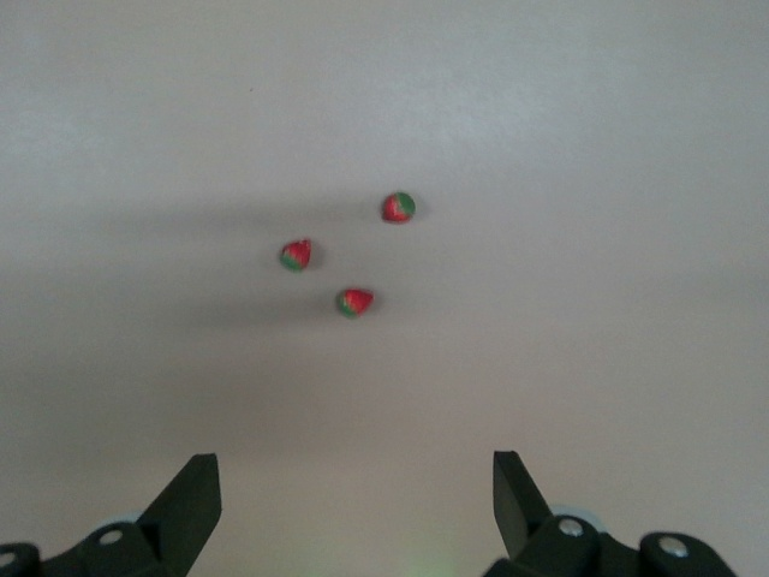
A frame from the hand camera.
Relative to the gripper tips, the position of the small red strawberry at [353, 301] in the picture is higher.
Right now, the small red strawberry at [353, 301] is 35.7 centimetres from the gripper tips.
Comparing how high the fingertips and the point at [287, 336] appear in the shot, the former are lower.
